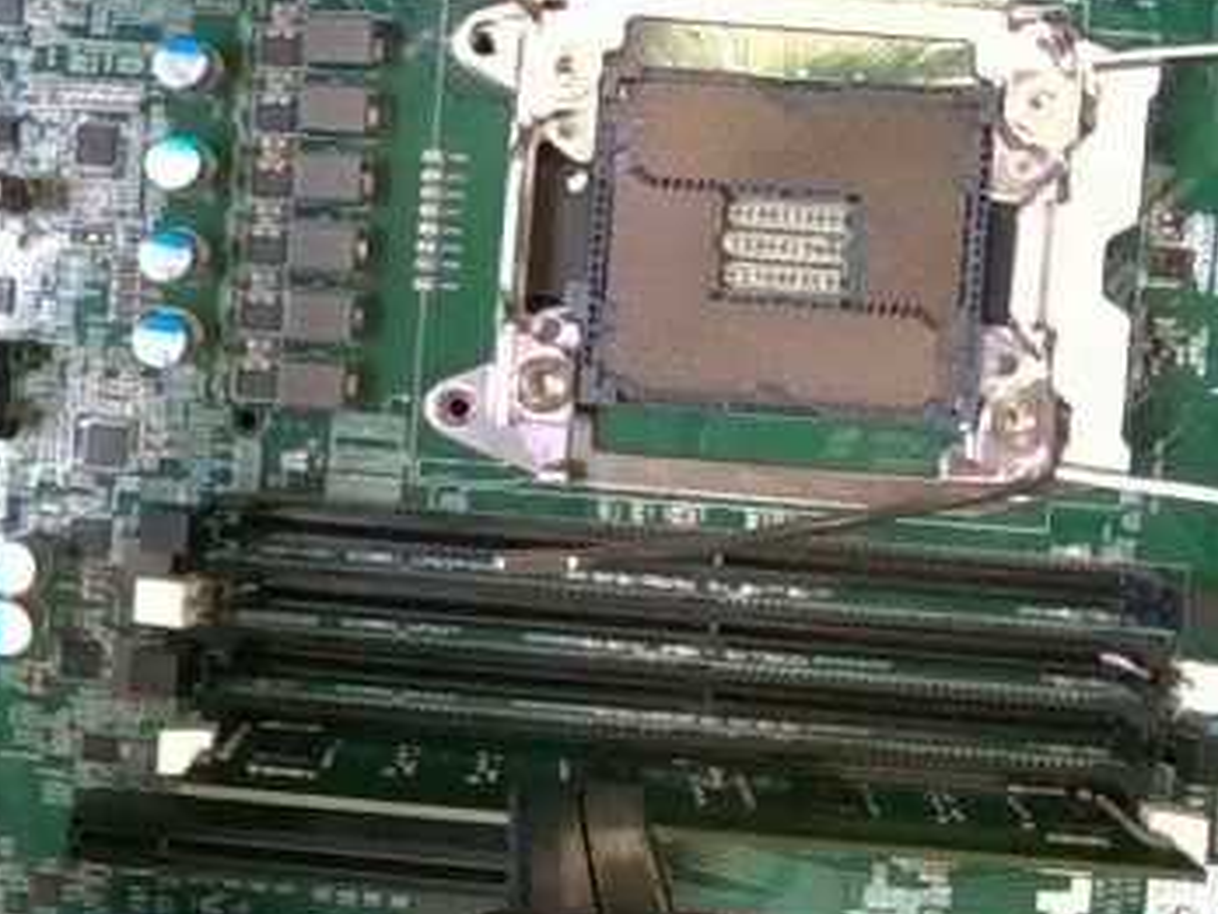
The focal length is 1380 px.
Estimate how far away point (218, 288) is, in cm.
21.4
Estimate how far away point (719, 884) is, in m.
0.210
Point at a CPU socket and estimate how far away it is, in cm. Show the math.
Location: (831, 211)
Endpoints: (504, 223), (1101, 268)
Size in the image = sqrt((1101 - 504)^2 + (268 - 223)^2) = 599 px
True size: about 8.6 cm
Depth = focal length * true size / size in the image = 1380 * 8.6 / 599 = 19.8 cm
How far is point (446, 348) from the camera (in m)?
0.212
